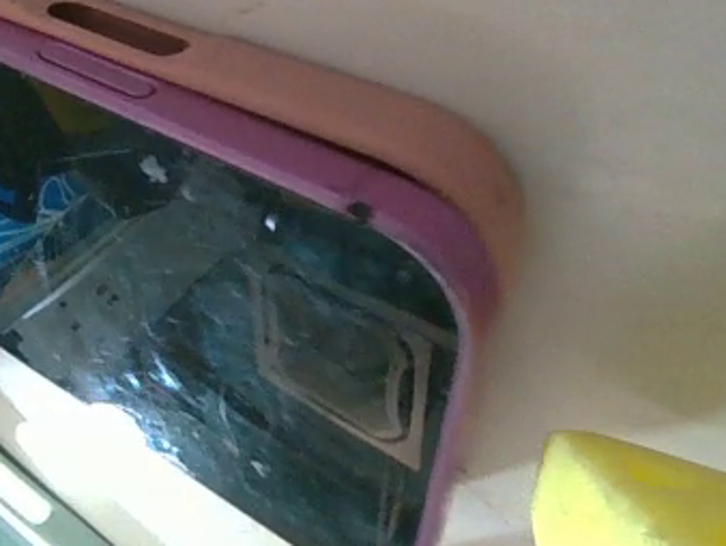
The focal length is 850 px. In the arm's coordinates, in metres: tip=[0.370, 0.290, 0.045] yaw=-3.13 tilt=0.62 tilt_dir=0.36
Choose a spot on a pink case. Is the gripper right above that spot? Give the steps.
Pink case: at (220, 95)
Going straight down, the gripper lands at: (382, 310)
Gap right in the picture ≈ -0.017 m
Gap up in the picture ≈ 0.034 m
Picture right, in the arm's axes = (cos(yaw), sin(yaw)) = (cos(-3.13), sin(-3.13)) = (-1.000, -0.012)
Picture up, in the arm's axes = (-sin(yaw), cos(yaw)) = (0.012, -1.000)
Move = gap right × picture right + gap up × picture up = -0.017 × (-1.000, -0.012) + 0.034 × (0.012, -1.000) = (0.017, -0.034) m
New position = tip + move = (0.370, 0.290) + (0.017, -0.034) = (0.387, 0.256) m
Distance to move = √(0.017² + (-0.034)²) = 0.038 m
Lined up (within 0.02 m)? 0.038 ≥ 0.02, so no
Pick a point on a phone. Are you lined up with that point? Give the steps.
Phone: at (310, 194)
Going straight down, the gripper lands at: (382, 310)
Gap right in the picture ≈ -0.002 m
Gap up in the picture ≈ 0.031 m
Picture right, in the arm's axes = (cos(yaw), sin(yaw)) = (cos(-3.13), sin(-3.13)) = (-1.000, -0.012)
Picture up, in the arm's axes = (-sin(yaw), cos(yaw)) = (0.012, -1.000)
Move = gap right × picture right + gap up × picture up = -0.002 × (-1.000, -0.012) + 0.031 × (0.012, -1.000) = (0.002, -0.031) m
New position = tip + move = (0.370, 0.290) + (0.002, -0.031) = (0.372, 0.259) m
Distance to move = √(0.002² + (-0.031)²) = 0.031 m
Lined up (within 0.02 m)? 0.031 ≥ 0.02, so no
